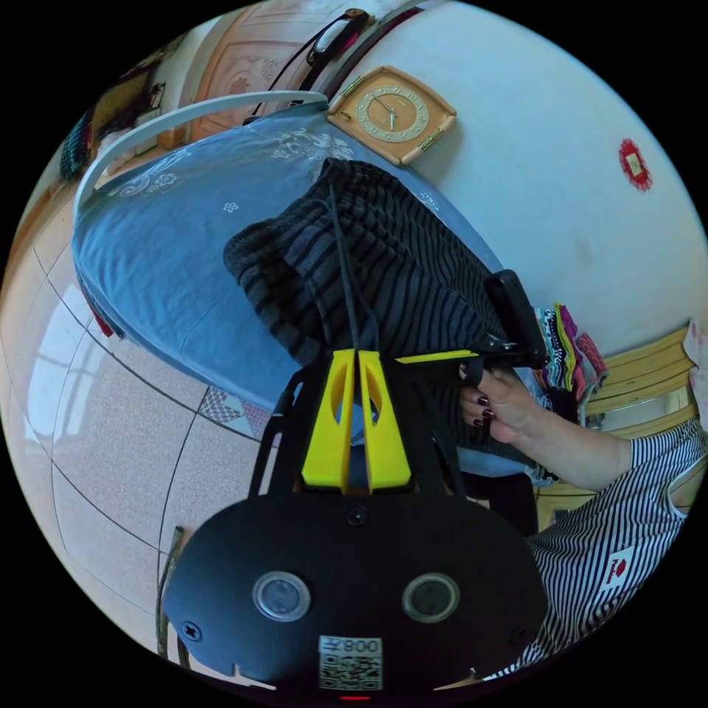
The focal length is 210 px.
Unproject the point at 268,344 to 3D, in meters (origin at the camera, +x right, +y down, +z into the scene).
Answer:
(-0.115, -0.018, 0.258)

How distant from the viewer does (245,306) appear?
9.71 inches

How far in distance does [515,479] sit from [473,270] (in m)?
0.871

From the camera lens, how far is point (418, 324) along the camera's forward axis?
39.6cm

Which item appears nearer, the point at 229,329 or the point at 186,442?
the point at 229,329

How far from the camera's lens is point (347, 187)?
37.4 cm

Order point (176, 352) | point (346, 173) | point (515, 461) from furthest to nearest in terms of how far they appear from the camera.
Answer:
point (515, 461)
point (346, 173)
point (176, 352)

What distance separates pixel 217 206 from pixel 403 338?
0.409m

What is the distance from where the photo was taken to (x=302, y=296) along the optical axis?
0.258m

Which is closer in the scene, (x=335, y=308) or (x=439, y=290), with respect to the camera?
(x=335, y=308)

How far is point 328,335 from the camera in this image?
25.9cm

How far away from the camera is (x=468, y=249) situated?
67.7 centimetres

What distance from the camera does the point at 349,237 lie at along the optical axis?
13.19 inches

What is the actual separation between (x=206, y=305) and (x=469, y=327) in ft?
1.773

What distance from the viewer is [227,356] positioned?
239mm

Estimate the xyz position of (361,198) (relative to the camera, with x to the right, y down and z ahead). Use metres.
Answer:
(0.012, -0.362, 0.385)

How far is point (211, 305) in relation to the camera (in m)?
0.228

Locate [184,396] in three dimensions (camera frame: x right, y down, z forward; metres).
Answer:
(-0.658, 0.144, 0.627)

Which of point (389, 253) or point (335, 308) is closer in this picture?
point (335, 308)

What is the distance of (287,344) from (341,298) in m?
0.096

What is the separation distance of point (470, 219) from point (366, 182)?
0.800m

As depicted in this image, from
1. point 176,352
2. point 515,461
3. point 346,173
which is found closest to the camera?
point 176,352

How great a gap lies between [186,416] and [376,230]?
87.8 centimetres
